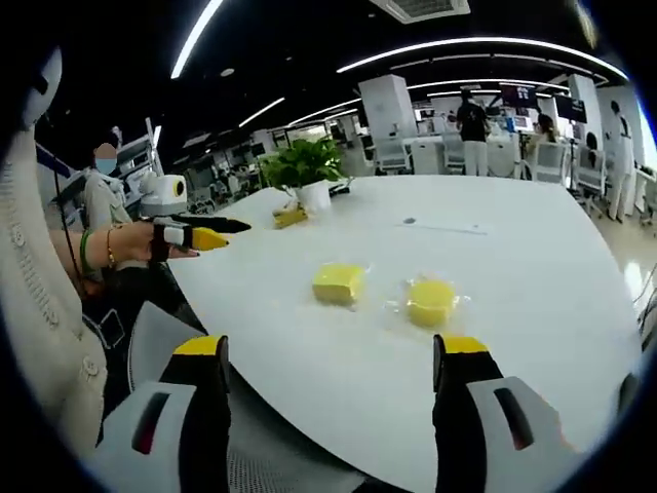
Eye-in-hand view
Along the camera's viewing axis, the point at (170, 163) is four hundred thirty centimetres out.
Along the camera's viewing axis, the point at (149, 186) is twenty-four centimetres out.
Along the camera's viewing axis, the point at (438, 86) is four hundred fifteen centimetres out.
